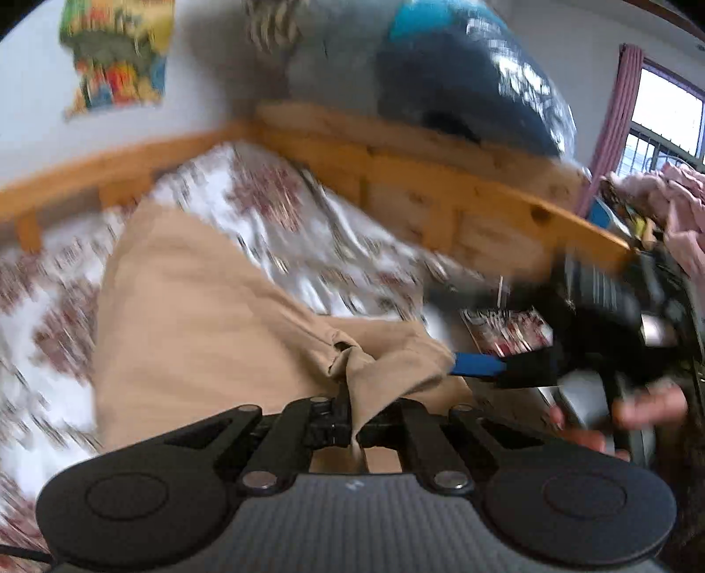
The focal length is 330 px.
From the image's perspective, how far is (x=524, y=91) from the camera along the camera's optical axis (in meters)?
0.316

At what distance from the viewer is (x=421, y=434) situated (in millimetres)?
79

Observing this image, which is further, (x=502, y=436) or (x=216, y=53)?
(x=216, y=53)

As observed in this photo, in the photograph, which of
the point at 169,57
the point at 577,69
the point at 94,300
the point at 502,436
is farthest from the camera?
the point at 577,69

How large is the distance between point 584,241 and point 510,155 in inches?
6.41

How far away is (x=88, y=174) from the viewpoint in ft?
1.341

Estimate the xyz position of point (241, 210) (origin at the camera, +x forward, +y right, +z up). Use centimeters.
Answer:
(47.7, -18.2, 14.9)

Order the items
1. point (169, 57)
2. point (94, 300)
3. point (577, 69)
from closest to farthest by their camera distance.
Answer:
point (94, 300) < point (169, 57) < point (577, 69)

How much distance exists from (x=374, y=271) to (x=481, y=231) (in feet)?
0.596

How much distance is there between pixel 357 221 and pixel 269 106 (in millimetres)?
387

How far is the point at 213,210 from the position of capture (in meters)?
0.473

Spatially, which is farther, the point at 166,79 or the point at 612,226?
the point at 166,79

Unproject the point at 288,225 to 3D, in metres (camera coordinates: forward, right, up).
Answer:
(0.508, -0.110, 0.127)

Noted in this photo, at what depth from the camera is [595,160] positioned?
178.9 centimetres

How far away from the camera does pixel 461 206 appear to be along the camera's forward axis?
0.461 m

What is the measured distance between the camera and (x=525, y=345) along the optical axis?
31.4 cm

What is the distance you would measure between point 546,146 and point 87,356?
0.639 meters

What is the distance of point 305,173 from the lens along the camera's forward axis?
0.594 m

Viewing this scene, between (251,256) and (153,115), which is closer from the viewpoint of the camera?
(251,256)

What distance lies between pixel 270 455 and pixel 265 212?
0.471m

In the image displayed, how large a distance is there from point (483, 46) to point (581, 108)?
2034 mm

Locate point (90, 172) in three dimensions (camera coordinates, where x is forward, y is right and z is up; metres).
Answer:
(0.409, -0.485, 0.242)

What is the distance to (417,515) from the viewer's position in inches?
1.93
